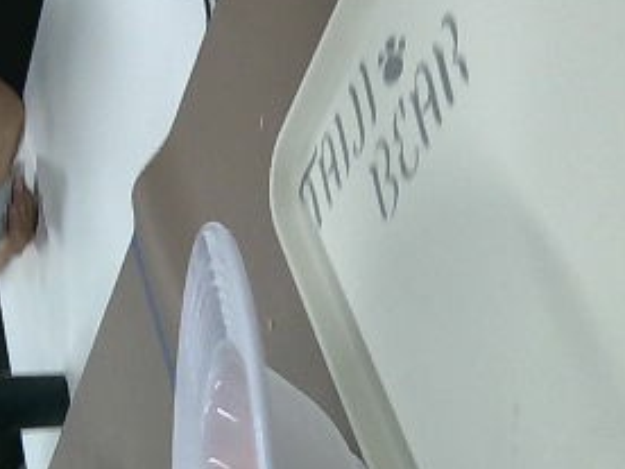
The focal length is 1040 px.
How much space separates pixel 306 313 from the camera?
50.3cm

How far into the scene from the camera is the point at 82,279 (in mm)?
948

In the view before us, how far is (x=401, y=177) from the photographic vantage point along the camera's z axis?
17.22 inches

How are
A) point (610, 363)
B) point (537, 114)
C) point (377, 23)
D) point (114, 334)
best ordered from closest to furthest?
1. point (610, 363)
2. point (537, 114)
3. point (377, 23)
4. point (114, 334)

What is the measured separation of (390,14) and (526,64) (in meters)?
0.096

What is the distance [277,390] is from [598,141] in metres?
0.154

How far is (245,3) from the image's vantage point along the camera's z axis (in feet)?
1.955

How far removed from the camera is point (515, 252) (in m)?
0.371

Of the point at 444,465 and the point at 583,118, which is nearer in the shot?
the point at 583,118

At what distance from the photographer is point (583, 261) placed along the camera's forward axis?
34.2 centimetres

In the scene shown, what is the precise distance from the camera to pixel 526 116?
369mm

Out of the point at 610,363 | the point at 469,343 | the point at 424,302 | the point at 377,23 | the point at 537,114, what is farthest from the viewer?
the point at 377,23

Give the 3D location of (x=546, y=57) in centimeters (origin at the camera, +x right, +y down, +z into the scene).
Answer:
(7.7, -5.9, 36.0)

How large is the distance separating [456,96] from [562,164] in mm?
67

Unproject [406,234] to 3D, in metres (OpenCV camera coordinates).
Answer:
(0.038, 0.000, 0.432)

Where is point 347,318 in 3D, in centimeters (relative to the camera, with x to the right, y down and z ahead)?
(1.6, 3.8, 47.5)

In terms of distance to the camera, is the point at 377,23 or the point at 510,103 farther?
the point at 377,23

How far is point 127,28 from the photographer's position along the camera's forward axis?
869mm

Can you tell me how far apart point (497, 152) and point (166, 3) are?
0.472 m

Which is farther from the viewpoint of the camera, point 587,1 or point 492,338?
point 492,338

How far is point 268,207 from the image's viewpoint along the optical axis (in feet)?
1.827

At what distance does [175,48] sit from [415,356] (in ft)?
1.402

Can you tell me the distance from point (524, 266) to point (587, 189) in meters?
0.039
